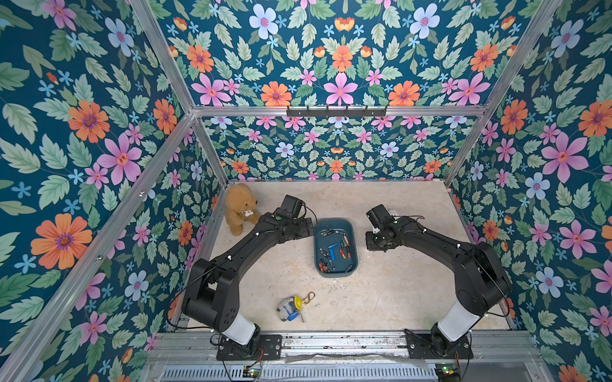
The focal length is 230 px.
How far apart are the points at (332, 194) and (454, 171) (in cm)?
63.7
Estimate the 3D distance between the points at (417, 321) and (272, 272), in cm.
55.4
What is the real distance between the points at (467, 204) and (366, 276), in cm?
62.4
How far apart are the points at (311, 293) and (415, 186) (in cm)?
76.2
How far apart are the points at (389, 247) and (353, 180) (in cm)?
51.7
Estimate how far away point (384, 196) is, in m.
1.179
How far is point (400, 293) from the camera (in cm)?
87.1
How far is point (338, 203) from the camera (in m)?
1.144
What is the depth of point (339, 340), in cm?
77.3
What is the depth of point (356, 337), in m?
0.780
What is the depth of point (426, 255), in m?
0.593
